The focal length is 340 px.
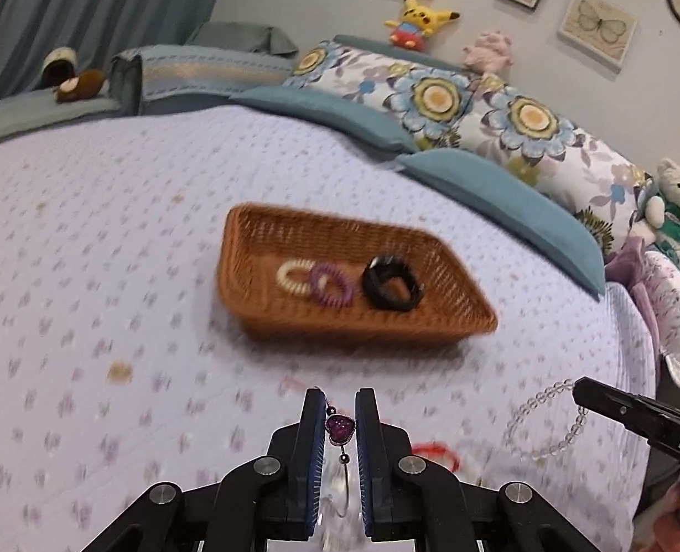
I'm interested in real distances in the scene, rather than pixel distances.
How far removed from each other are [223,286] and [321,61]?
49.36 inches

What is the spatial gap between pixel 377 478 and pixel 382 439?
1.7 centimetres

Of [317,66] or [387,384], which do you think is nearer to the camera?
[387,384]

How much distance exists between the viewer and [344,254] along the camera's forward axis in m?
0.442

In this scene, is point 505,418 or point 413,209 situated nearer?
point 505,418

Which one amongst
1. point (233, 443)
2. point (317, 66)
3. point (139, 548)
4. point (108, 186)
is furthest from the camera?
point (317, 66)

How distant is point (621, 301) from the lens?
627 mm

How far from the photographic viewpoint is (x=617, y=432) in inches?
12.63

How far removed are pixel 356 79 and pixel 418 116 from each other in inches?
10.68

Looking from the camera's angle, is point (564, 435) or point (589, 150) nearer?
point (564, 435)

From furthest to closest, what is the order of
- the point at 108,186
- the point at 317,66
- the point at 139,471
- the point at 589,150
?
the point at 317,66 > the point at 589,150 > the point at 108,186 > the point at 139,471

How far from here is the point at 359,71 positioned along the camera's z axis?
1.084 m

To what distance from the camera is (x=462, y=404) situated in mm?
309

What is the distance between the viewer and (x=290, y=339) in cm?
31.8

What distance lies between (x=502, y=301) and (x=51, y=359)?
0.632 meters

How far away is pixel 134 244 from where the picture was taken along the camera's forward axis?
357mm

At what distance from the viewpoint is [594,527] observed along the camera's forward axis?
0.640 ft

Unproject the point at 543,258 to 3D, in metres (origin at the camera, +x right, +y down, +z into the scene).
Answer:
(0.499, -0.055, 0.737)

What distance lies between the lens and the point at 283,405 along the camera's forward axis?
253 mm

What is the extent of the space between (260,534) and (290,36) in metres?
2.033

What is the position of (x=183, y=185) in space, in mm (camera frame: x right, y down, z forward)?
(-261, -158, 518)

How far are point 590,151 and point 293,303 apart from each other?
40.38 inches

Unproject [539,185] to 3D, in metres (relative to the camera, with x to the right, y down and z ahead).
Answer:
(0.588, -0.282, 0.867)
